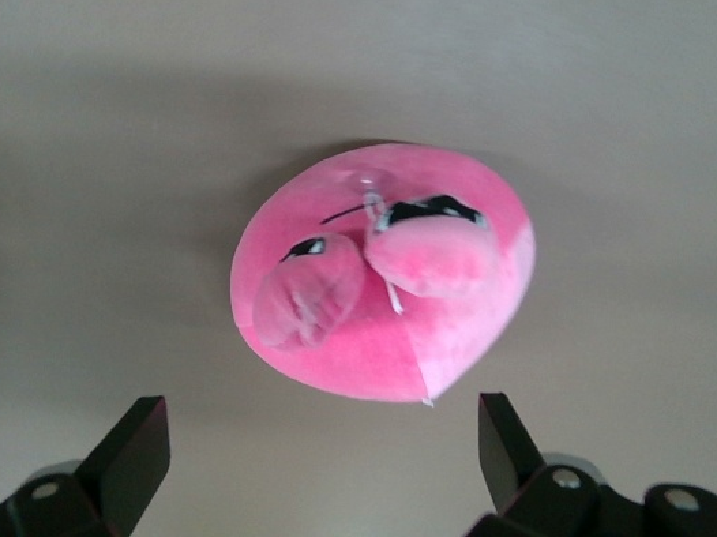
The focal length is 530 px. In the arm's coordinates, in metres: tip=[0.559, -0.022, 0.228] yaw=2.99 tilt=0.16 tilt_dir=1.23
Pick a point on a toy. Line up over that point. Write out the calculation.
Toy: pixel (383, 270)
Where the gripper would land: (349, 210)
Gap right in the image ~ 0.019 m
Gap up in the image ~ 0.019 m, ignoring height (the point only appears below the landing spot because of the viewpoint)
Image right, in the arm's axes = (cos(yaw), sin(yaw)) = (cos(2.99), sin(2.99)) = (-0.989, 0.151)
Image up, in the arm's axes = (-sin(yaw), cos(yaw)) = (-0.151, -0.989)
Move = gap right * image right + gap up * image up = 0.019 * (-0.989, 0.151) + 0.019 * (-0.151, -0.989) = (-0.022, -0.016) m
Goal = tip + move = (0.559, -0.022) + (-0.022, -0.016) = (0.537, -0.038) m
Length of the move = sqrt((-0.022)**2 + (-0.016)**2) = 0.027 m
Lined up already (within 0.02 m)? 0.027 >= 0.02, so no
